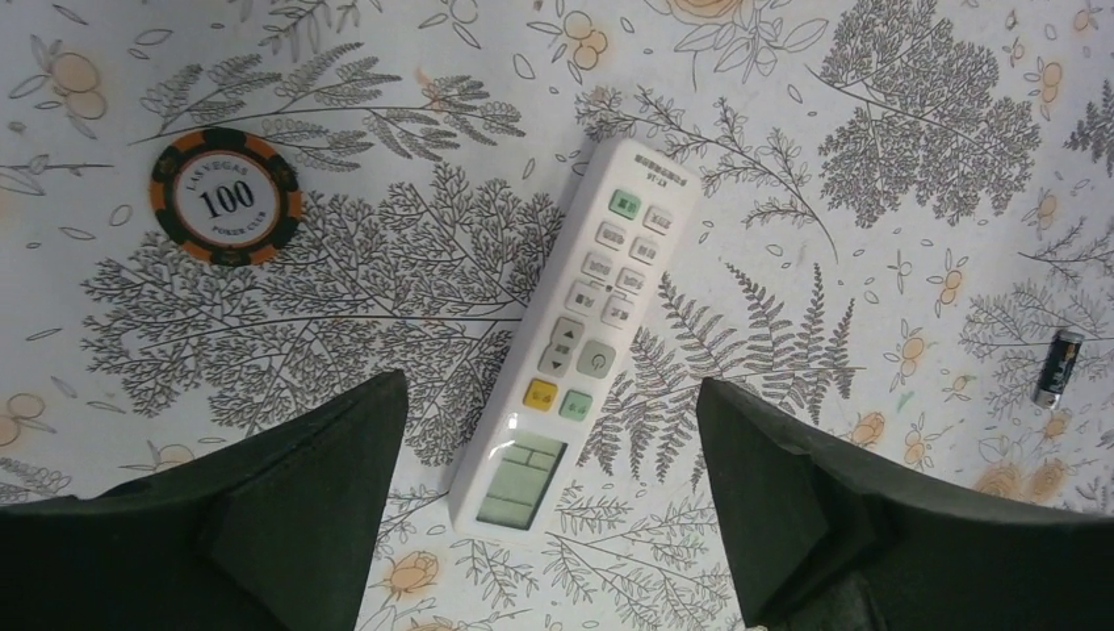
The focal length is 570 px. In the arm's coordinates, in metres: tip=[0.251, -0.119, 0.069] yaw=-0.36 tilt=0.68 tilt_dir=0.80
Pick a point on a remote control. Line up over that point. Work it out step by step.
Remote control: at (578, 329)
Spot straight below the gripper: (502, 332)
Offset right in the picture ≈ 0.022 m
Offset up in the picture ≈ 0.005 m
Picture right, in the arm's axes = (cos(yaw), sin(yaw)) = (cos(-0.36), sin(-0.36)) = (0.936, -0.352)
Picture up, in the arm's axes = (-sin(yaw), cos(yaw)) = (0.352, 0.936)
Move = offset right × picture right + offset up × picture up = 0.022 × (0.936, -0.352) + 0.005 × (0.352, 0.936) = (0.022, -0.003) m
New position = tip + move = (0.251, -0.119) + (0.022, -0.003) = (0.273, -0.122) m
Length of the move = √(0.022² + (-0.003)²) = 0.022 m
Lined up already (within 0.02 m)? 0.022 ≥ 0.02, so no
